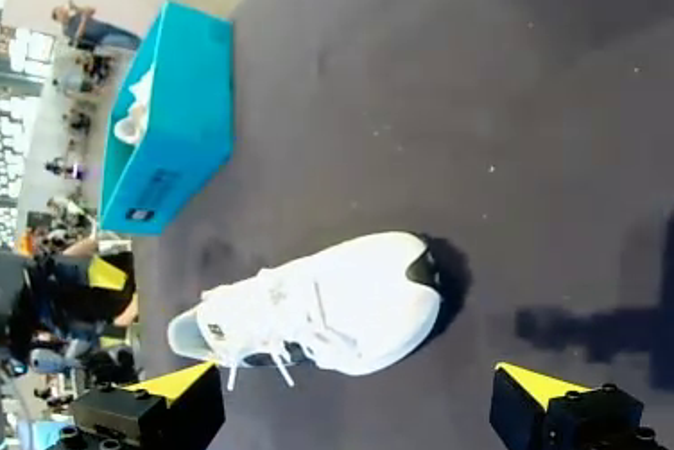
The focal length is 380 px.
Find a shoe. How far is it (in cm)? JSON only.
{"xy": [352, 307], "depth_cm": 25.5}
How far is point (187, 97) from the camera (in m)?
0.486
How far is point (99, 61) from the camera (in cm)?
582.0
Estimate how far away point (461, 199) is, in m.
0.278
